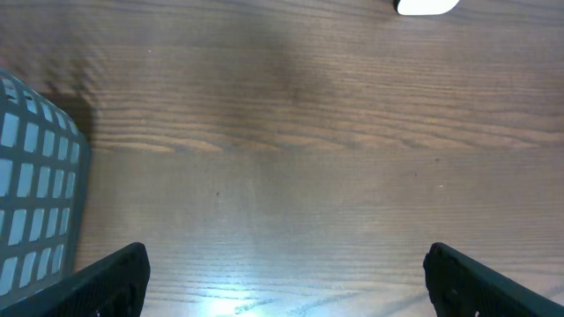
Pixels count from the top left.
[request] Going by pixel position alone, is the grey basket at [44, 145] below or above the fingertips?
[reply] Above
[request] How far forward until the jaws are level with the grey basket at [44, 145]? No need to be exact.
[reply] Around 16 cm
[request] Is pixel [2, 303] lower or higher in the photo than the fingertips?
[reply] Lower
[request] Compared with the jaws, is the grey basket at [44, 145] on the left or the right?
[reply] Left
